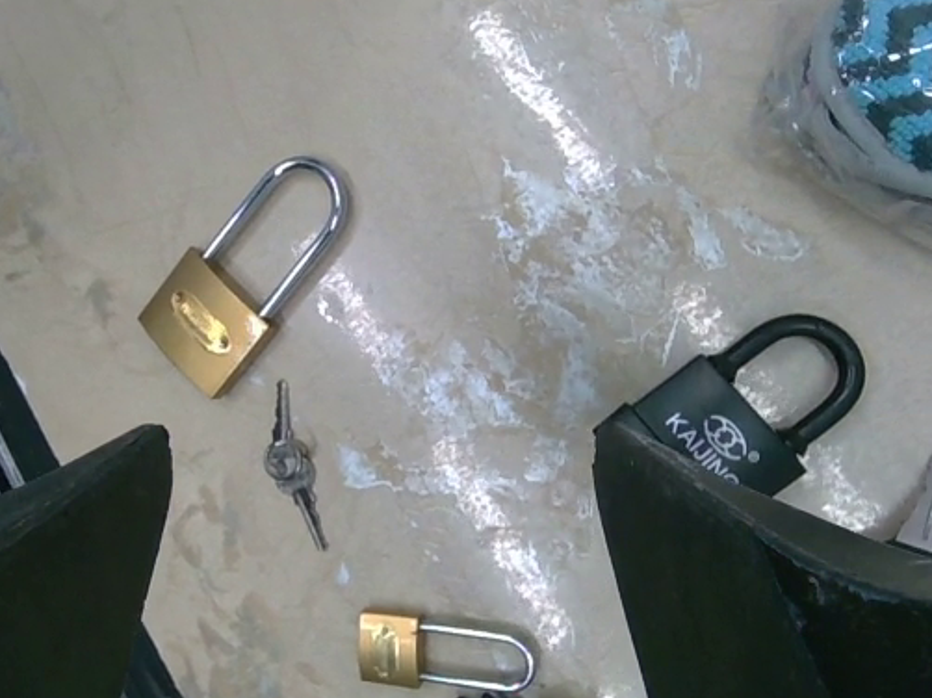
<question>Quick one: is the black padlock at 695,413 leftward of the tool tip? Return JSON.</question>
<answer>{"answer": false}</answer>
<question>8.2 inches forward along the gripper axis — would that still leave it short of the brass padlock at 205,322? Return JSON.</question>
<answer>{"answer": false}</answer>
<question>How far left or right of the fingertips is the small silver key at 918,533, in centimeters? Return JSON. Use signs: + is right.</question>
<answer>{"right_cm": 18.2}</answer>
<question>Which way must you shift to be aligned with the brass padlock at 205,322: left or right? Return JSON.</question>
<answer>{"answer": "left"}</answer>
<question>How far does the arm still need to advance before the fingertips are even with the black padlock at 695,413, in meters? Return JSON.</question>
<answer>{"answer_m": 0.063}</answer>
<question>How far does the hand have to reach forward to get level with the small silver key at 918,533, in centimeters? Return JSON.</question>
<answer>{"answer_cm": 2.8}</answer>
